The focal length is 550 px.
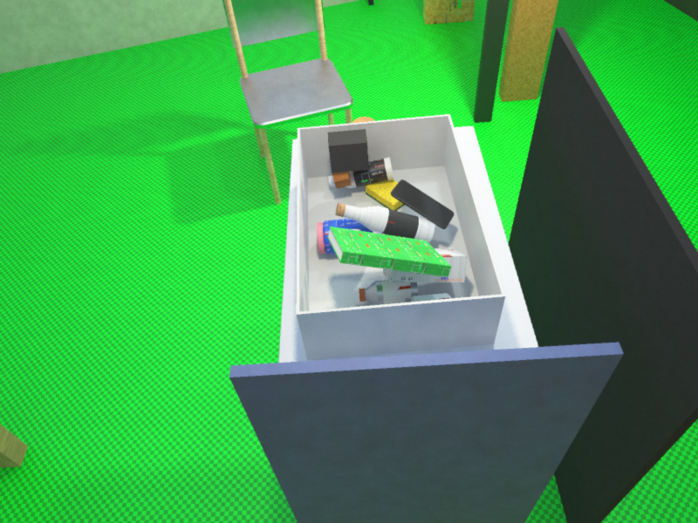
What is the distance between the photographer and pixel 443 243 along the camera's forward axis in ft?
4.501

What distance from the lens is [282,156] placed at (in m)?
2.877

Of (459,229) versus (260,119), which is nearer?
(459,229)

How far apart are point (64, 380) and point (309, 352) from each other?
137.5 centimetres

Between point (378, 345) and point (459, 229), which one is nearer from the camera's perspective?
point (378, 345)

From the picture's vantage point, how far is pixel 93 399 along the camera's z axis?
201.7 cm

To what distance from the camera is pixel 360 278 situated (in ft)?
4.320

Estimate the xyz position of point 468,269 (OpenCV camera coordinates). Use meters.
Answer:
(0.283, 0.020, 1.312)

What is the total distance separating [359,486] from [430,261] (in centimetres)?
51.0

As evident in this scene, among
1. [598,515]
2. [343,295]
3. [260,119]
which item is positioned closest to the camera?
[343,295]

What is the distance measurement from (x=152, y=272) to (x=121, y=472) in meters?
0.878

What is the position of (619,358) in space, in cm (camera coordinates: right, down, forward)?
(39.4, 14.2, 80.5)

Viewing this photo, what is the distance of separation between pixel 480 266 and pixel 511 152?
5.694 ft

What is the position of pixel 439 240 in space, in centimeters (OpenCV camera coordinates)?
(22.6, -5.3, 138.0)

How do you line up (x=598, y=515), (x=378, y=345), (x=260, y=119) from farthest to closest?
(x=260, y=119), (x=598, y=515), (x=378, y=345)

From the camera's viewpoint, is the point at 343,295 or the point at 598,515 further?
the point at 598,515

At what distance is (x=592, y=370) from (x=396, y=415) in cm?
31.7

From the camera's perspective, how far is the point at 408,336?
1136mm

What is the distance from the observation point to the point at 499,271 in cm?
130.6

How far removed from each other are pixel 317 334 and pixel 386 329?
0.456 ft

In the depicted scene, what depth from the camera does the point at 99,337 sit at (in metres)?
2.197

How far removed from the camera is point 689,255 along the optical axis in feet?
3.061

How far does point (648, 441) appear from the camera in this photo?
111.1cm
